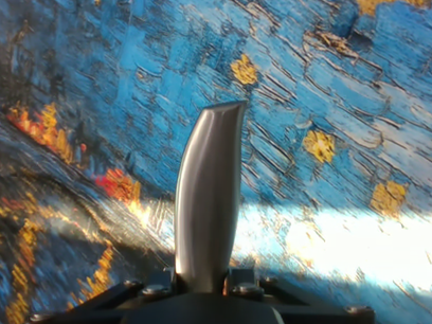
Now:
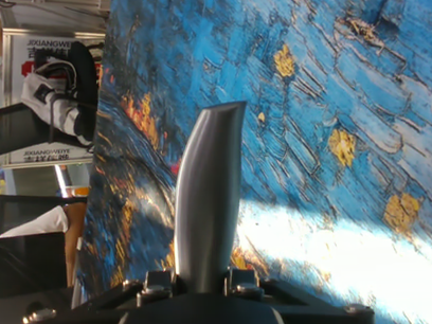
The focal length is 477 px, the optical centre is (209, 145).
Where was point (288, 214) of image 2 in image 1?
[260, 211]
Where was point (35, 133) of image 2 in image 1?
out of view
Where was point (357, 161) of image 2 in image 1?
[338, 157]
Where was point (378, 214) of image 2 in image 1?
[364, 201]
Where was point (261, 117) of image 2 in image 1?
hidden
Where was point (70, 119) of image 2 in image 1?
out of view
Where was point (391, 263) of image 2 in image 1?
[378, 241]
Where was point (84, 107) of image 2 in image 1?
out of view
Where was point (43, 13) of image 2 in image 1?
out of view
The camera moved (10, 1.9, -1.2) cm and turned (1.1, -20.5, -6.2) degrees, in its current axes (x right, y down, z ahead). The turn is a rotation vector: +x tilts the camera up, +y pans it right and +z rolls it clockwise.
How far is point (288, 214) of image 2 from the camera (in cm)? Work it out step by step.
In image 1: (260, 211)
Lens distortion: small
With the camera's turn undone = (260, 211) rotated by (-1.1, 20.5, 6.2) degrees = (439, 244)
Disparity in x = 439 - 288 = 151 px
Pixels from centre = 439 - 209 = 230 px
Depth = (focal length · move right - pixels from centre · move ahead) / disparity = (477 · 10 - 230 · (-1.2)) / 151 = (4770 - (-276)) / 151 = 5046 / 151 = 33.4 cm
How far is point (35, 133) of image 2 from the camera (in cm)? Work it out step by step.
In image 1: out of view, so can't triangulate
Depth by eye ≈ 299.2 cm
